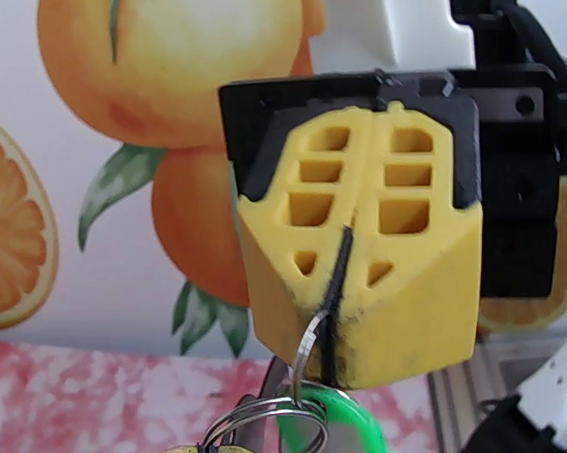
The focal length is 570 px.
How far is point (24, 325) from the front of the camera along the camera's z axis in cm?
80.3

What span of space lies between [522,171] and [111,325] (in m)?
0.724

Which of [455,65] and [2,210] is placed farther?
[2,210]

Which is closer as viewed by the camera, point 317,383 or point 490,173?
point 317,383

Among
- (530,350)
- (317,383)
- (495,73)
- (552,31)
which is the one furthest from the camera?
(530,350)

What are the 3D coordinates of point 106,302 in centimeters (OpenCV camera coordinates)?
(-24.2, 10.7, 76.8)

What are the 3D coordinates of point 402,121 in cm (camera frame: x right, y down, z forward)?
(2.8, -2.3, 12.8)

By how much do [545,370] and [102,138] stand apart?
543 mm

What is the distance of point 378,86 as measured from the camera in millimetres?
147

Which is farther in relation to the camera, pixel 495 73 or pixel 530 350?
pixel 530 350

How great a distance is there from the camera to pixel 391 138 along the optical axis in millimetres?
127

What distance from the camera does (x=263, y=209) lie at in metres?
0.117

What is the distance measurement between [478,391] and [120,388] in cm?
44.3

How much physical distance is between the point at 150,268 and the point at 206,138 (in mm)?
198

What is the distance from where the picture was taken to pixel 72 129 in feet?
2.164

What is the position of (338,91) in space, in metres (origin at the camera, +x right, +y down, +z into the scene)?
(0.016, -0.037, 0.154)

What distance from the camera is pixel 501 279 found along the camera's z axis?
161 mm

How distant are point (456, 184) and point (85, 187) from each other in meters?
0.648

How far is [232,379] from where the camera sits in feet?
2.290

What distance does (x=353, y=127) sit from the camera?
0.131 meters

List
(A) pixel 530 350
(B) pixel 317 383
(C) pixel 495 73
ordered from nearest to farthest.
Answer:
1. (B) pixel 317 383
2. (C) pixel 495 73
3. (A) pixel 530 350

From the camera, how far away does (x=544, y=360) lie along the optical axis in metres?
0.685

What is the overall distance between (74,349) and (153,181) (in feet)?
0.895
